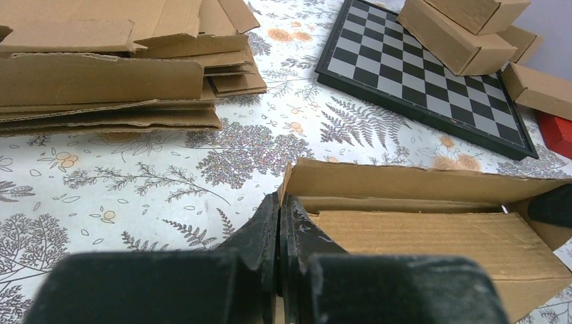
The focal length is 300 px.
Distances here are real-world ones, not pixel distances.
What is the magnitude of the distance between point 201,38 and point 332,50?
197mm

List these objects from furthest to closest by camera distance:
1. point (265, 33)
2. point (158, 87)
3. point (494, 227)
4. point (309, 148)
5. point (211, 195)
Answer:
1. point (265, 33)
2. point (309, 148)
3. point (211, 195)
4. point (158, 87)
5. point (494, 227)

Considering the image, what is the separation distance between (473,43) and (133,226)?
0.512 meters

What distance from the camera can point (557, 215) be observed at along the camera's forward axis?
0.178 meters

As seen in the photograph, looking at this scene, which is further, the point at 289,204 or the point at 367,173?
the point at 367,173

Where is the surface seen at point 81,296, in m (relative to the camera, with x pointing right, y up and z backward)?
(-0.021, -0.014, -0.030)

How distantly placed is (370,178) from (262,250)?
0.307 feet

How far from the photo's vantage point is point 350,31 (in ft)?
1.585

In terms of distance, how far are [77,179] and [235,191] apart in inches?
5.00

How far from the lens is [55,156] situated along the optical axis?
24.4 cm

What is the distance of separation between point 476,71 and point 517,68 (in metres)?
0.076

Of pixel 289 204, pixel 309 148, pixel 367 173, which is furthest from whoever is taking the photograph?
pixel 309 148

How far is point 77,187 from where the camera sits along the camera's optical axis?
23.2 centimetres

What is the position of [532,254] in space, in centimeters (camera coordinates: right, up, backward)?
(14.7, -5.5, -17.3)

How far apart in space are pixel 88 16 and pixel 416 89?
41.5 cm

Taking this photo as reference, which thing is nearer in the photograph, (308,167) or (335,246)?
(335,246)

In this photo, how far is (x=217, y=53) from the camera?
0.347 metres

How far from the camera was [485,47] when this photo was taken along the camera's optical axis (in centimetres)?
44.2

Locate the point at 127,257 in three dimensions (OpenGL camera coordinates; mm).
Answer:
(-18, -11, -33)

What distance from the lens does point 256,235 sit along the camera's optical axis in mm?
90

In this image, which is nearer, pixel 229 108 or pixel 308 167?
pixel 308 167

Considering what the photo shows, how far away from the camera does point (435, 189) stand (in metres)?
0.174

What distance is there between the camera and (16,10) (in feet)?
0.973
